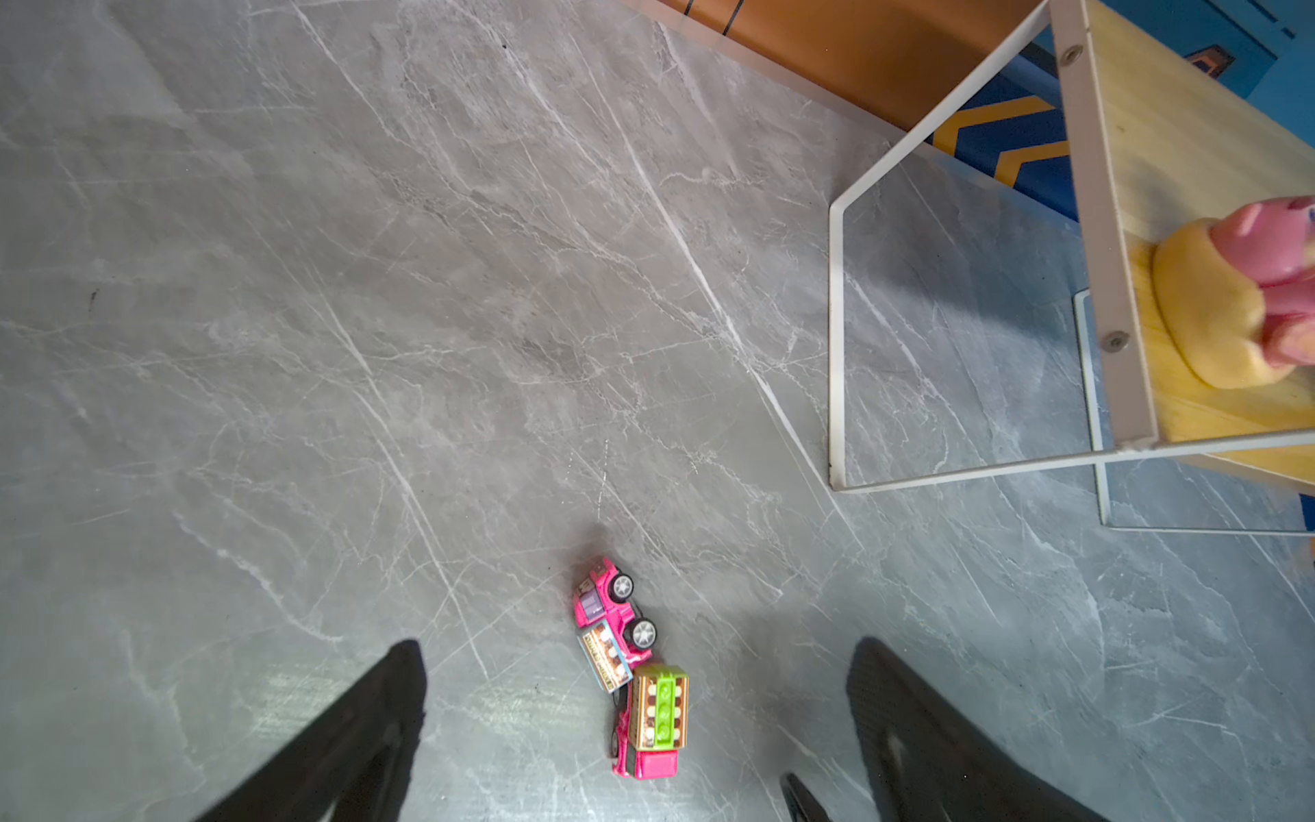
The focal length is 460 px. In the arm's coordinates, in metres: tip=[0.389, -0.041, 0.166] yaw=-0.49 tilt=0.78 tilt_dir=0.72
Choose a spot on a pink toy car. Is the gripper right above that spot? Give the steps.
Pink toy car: at (618, 638)
Where the gripper would land: (537, 585)
Error right in the picture ≈ 0.036 m
Error up in the picture ≈ -0.021 m
Picture right, in the arm's axes = (cos(yaw), sin(yaw)) = (cos(-0.49), sin(-0.49)) = (0.882, -0.471)
Picture up, in the arm's axes = (-sin(yaw), cos(yaw)) = (0.471, 0.882)
Move = error right × picture right + error up × picture up = 0.036 × (0.882, -0.471) + (-0.021) × (0.471, 0.882) = (0.022, -0.035) m
Target = tip + move = (0.389, -0.041) + (0.022, -0.035) = (0.411, -0.076) m
Distance to move = √(0.022² + (-0.035)²) = 0.041 m
Lined up (within 0.02 m)? 0.041 ≥ 0.02, so no
